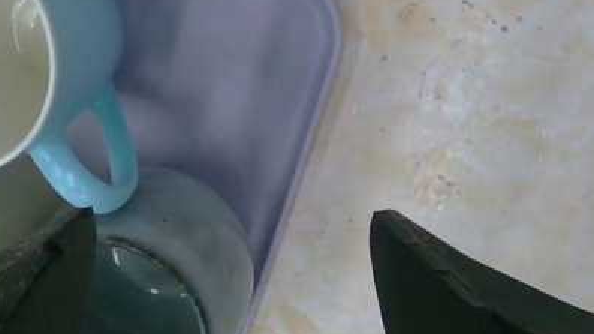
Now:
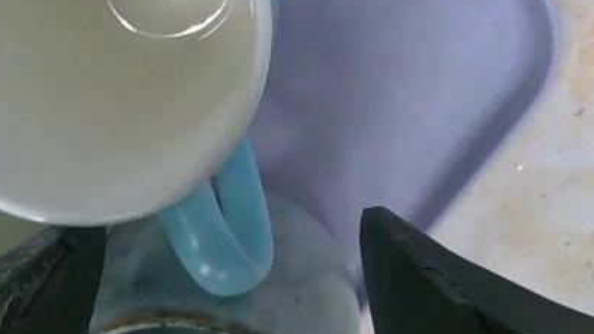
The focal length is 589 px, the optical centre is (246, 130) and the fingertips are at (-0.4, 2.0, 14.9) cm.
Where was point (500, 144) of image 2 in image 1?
[320, 98]
